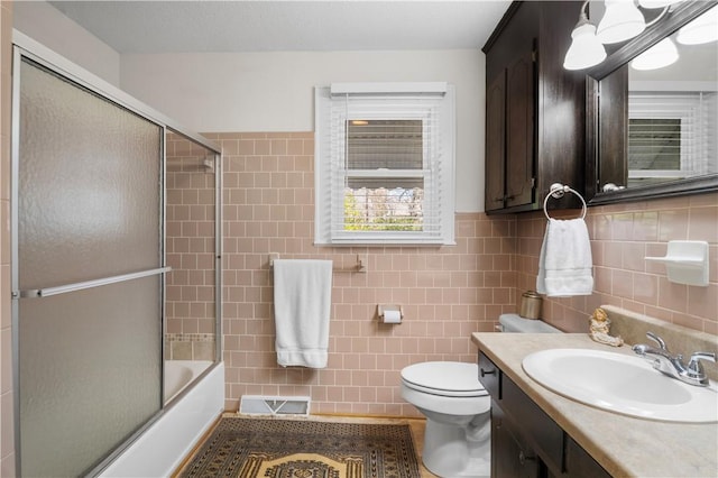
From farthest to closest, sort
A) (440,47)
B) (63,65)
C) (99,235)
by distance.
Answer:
(440,47) → (99,235) → (63,65)

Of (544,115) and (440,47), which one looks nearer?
(544,115)

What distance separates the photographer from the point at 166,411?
170 centimetres

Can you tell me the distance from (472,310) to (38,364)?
208 centimetres

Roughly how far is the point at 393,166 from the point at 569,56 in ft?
3.72

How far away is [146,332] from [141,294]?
179mm

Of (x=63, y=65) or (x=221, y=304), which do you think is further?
(x=221, y=304)

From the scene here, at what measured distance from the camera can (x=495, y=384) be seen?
1.21 metres

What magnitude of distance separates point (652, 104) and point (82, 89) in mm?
1944

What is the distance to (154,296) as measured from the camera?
166 cm

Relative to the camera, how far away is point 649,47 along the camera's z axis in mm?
1168

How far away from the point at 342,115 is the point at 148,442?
2.00m

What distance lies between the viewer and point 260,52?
2.24 metres

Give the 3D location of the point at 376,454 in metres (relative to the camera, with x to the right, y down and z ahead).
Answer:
(0.09, 1.16, 1.87)

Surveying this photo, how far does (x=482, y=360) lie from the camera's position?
1324mm

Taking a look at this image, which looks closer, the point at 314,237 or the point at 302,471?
the point at 302,471

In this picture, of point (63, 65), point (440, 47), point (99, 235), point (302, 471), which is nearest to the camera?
point (63, 65)

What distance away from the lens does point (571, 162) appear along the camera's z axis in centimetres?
151

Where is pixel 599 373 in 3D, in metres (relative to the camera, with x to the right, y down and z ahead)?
(0.76, 0.42, 1.09)

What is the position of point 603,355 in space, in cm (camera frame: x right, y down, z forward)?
(78, 37, 111)

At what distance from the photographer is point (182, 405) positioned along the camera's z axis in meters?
1.82

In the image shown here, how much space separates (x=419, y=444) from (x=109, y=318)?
1693 mm

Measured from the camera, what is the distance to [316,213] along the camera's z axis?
2.24 metres
